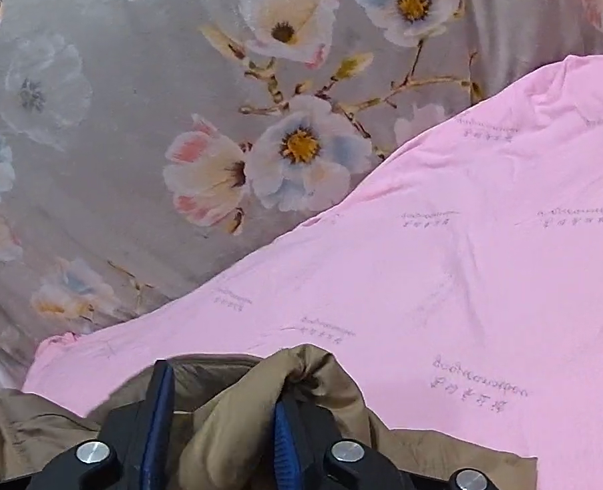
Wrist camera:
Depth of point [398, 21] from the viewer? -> approximately 565 millimetres
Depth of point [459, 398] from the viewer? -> approximately 319 millimetres
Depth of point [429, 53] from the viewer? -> approximately 595 millimetres
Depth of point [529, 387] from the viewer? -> approximately 281 millimetres
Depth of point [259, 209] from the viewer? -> approximately 774 millimetres
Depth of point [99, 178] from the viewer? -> approximately 706 millimetres
